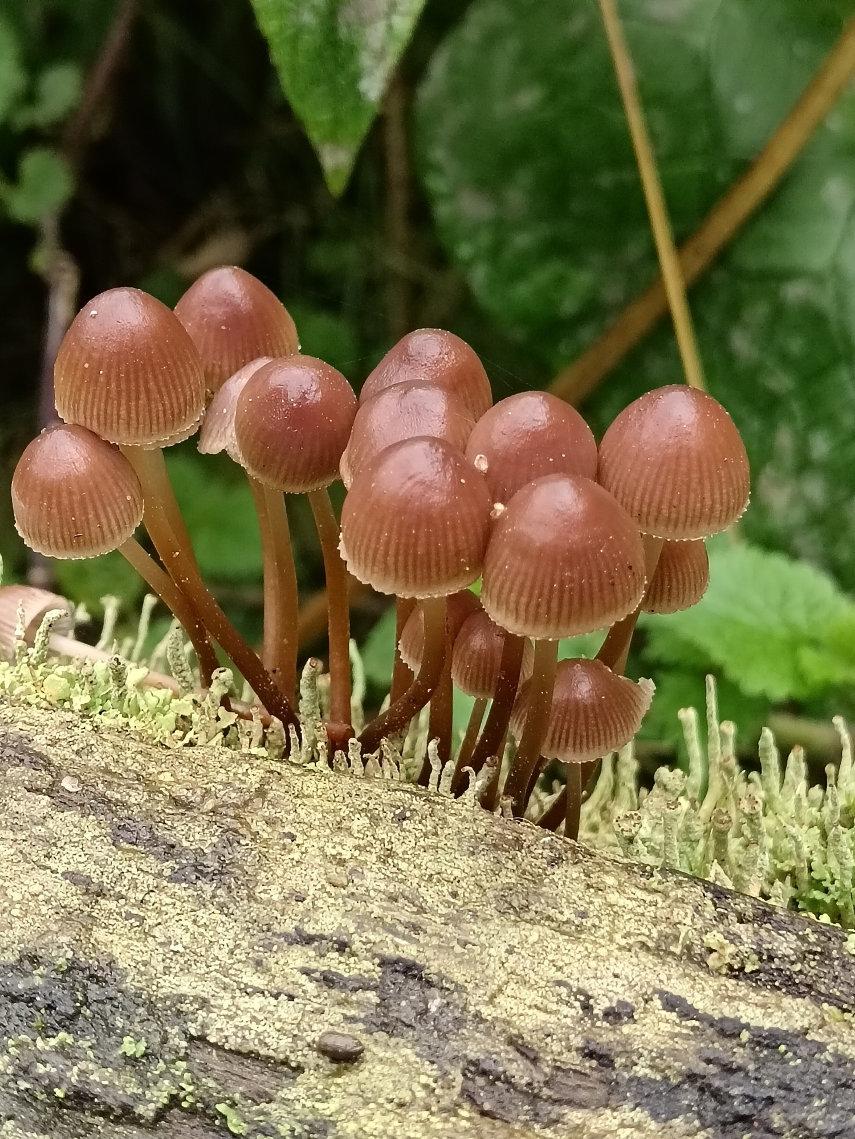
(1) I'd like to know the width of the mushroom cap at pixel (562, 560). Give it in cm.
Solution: 1.9 cm
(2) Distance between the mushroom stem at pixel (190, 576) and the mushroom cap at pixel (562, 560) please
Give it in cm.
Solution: 6.7 cm
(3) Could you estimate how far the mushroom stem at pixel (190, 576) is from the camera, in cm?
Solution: 21.5 cm
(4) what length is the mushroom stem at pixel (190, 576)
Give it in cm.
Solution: 4.6 cm
